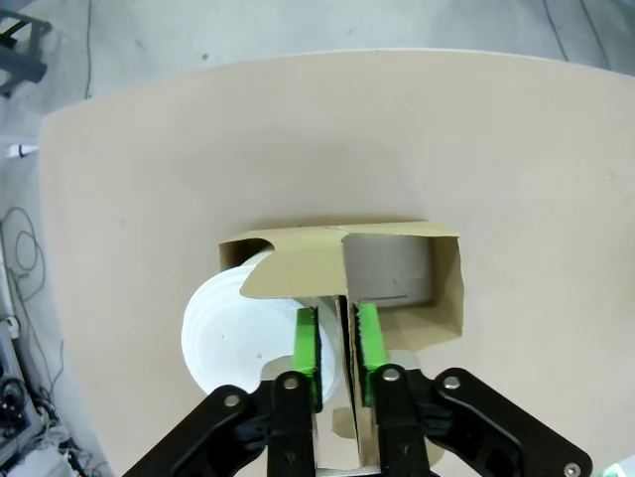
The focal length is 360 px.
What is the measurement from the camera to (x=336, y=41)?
1.081 metres

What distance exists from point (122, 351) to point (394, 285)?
0.319 m

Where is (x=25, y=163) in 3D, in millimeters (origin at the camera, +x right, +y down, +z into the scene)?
(-1369, -376, 1260)

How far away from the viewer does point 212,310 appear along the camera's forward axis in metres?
0.178

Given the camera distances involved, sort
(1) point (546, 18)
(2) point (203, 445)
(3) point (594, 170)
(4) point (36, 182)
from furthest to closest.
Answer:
(4) point (36, 182) → (1) point (546, 18) → (3) point (594, 170) → (2) point (203, 445)

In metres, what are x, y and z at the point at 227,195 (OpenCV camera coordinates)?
(-0.088, -0.048, 0.344)

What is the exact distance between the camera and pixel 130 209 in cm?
35.1

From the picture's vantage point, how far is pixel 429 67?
31.9 centimetres

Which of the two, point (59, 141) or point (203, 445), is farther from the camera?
point (59, 141)

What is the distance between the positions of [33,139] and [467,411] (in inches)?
73.79

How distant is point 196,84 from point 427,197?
0.848 feet

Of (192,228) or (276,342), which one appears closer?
(276,342)

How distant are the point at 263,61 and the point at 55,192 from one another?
29.2 cm

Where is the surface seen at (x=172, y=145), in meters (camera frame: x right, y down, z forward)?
(-0.149, -0.101, 0.341)

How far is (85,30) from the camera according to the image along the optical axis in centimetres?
118.0

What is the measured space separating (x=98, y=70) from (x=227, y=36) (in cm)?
60.4

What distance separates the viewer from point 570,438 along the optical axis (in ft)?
1.183

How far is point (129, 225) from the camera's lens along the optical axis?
1.157 ft

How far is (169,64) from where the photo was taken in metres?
1.157

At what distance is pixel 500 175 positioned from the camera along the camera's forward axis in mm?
328

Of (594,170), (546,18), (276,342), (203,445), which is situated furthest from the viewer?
(546,18)

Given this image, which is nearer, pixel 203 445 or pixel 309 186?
pixel 203 445

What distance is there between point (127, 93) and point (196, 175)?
0.132 metres
